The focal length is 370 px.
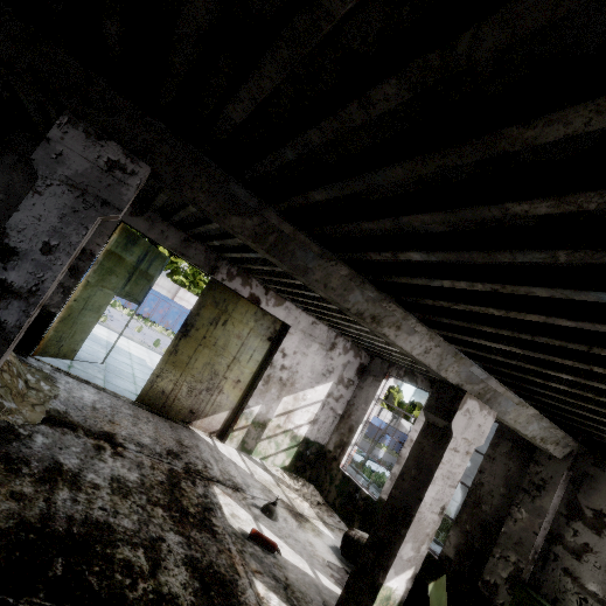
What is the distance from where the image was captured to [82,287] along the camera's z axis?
29.3 ft

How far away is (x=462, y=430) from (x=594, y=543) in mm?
3228

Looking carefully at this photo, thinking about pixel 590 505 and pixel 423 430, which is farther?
pixel 590 505

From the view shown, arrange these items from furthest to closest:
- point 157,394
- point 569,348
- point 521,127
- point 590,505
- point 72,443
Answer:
point 157,394
point 590,505
point 72,443
point 569,348
point 521,127

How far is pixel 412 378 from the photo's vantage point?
11.1 metres

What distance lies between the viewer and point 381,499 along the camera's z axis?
32.6 feet

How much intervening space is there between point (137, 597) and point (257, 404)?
7022mm

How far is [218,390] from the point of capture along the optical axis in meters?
10.8

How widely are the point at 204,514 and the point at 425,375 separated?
22.5 ft

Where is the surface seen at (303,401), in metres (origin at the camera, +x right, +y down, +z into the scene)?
(-0.05, 3.03, 11.83)

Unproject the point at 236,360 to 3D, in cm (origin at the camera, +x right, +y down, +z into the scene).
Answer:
(-199, 166, 1095)

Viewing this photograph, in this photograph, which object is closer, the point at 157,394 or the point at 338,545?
the point at 338,545

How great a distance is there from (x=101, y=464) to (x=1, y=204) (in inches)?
238

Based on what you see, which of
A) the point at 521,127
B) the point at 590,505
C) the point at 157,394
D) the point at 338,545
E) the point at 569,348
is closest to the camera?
the point at 521,127

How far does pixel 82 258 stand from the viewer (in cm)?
850

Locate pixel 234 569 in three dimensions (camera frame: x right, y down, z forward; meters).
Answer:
(-1.04, 3.89, 5.62)

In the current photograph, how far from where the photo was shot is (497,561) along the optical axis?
7.29m

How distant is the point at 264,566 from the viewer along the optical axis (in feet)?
20.2

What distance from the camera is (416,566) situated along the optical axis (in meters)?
5.69

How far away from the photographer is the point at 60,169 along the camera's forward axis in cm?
305

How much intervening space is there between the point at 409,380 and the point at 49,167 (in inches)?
404

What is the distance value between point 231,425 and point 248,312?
11.0ft

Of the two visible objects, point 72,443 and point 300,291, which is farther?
point 300,291
